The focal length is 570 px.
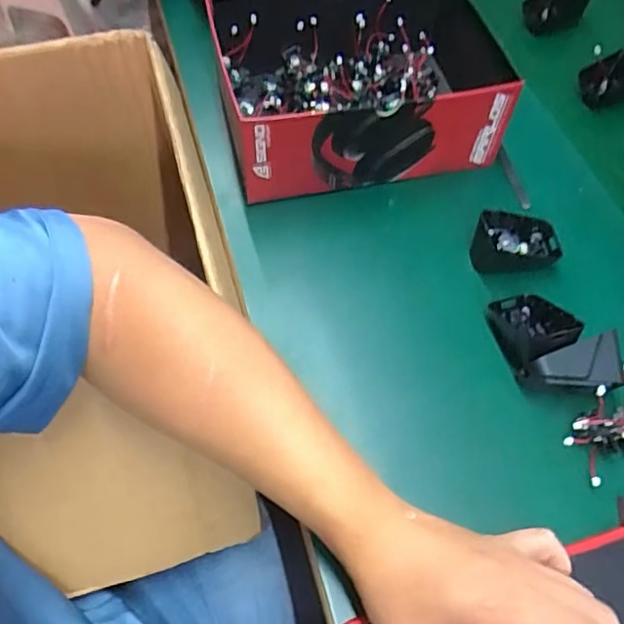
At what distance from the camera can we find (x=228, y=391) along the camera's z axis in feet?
1.056

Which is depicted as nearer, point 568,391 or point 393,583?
point 393,583

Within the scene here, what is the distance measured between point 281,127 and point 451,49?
21.1 cm

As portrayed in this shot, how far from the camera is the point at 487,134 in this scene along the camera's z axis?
523 mm

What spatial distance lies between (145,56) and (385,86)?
9.32 inches

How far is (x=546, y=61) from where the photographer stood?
2.165ft

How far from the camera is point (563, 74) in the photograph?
64.4 centimetres

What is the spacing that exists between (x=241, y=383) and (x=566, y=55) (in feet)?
1.817

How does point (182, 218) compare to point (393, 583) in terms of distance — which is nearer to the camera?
point (393, 583)

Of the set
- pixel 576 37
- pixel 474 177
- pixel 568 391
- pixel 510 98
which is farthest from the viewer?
pixel 576 37

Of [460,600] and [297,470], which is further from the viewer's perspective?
[297,470]

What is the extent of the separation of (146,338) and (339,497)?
14.1 cm

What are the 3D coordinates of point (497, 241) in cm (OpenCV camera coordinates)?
(15.0, -5.6, 47.7)

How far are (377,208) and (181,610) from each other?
1.287ft

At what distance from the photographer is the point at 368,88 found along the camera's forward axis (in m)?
0.592

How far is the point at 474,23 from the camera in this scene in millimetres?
545

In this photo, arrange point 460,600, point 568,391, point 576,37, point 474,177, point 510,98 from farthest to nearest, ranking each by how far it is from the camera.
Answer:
point 576,37 > point 474,177 > point 510,98 > point 568,391 > point 460,600

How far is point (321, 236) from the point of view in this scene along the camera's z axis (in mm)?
534

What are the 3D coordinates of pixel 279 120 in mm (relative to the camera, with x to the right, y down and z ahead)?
(-26, -148, 461)

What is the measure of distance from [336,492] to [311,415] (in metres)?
0.048

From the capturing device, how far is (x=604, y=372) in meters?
0.405

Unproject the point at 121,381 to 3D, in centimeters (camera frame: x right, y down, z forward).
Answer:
(-11.1, 4.1, 32.8)

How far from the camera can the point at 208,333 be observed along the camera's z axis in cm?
32.4
